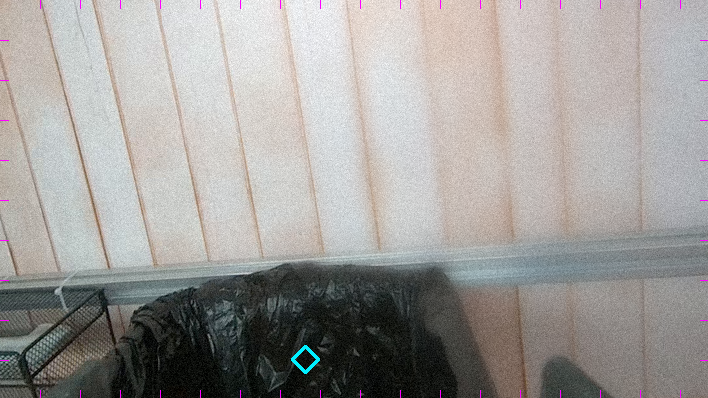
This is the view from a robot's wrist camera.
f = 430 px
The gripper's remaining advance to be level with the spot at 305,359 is 21.6 centimeters.
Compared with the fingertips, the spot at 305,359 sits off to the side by 1.2 centimeters left.
